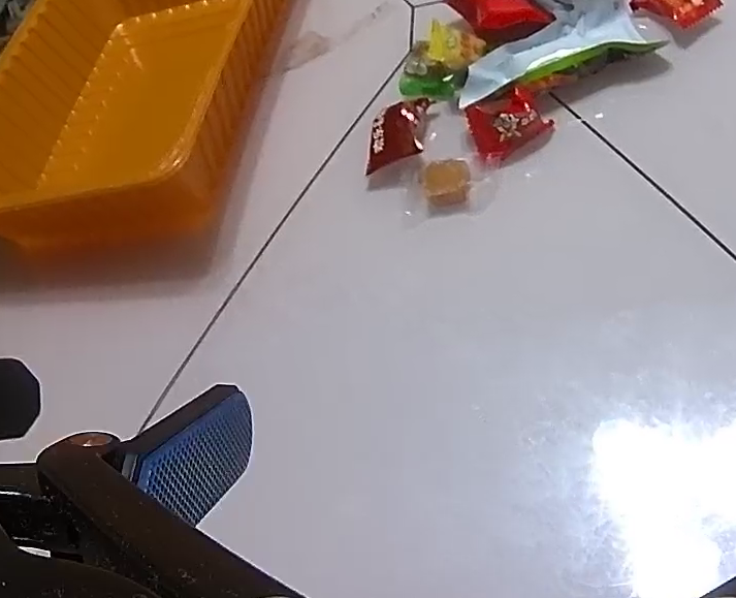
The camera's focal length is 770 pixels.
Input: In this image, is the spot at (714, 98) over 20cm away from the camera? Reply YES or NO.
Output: YES
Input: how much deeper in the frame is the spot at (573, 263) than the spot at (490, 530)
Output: 5cm
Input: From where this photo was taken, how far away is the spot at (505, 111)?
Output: 36cm
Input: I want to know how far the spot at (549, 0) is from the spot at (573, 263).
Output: 16cm
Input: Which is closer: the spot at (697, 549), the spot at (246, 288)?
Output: The spot at (697, 549)
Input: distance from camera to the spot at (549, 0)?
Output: 39cm
